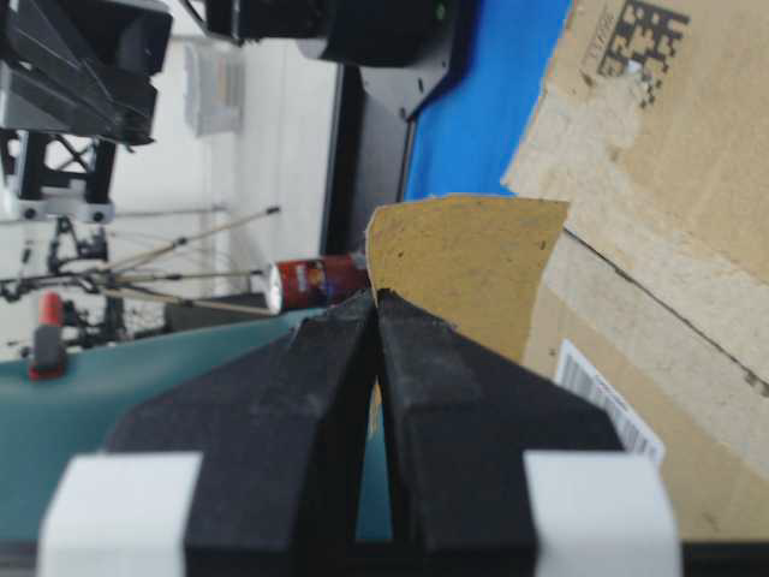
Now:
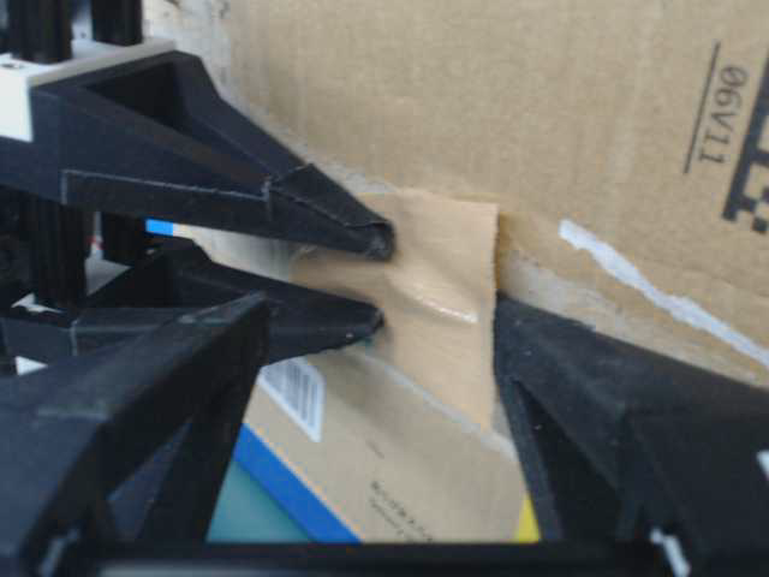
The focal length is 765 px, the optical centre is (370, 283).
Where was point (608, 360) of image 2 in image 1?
on the gripper
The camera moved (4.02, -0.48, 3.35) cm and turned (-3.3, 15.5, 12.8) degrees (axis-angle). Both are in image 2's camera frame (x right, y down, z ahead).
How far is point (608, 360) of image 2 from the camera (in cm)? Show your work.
In image 1: it moves with the camera, so can't triangulate
Estimated depth ≈ 9.6 cm
